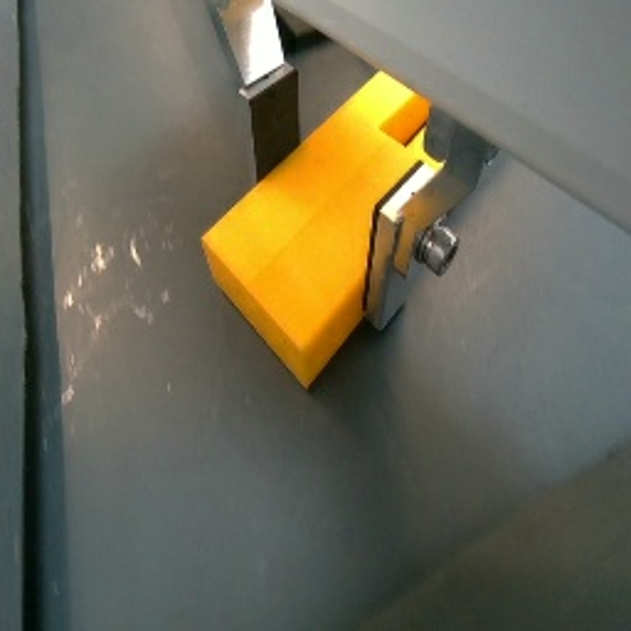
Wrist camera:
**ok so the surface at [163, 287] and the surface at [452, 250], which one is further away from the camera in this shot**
Of the pair the surface at [163, 287] and the surface at [452, 250], the one farther out is the surface at [163, 287].

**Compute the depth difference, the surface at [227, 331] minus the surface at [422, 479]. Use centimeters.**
The distance from the camera to the surface at [227, 331] minus the distance to the surface at [422, 479] comes out to 2.7cm.

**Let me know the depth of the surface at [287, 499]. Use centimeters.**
Along the camera's viewing axis, the surface at [287, 499] is 11.8cm out.

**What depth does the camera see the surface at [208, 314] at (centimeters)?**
Seen from the camera, the surface at [208, 314] lies at a depth of 14.8cm.

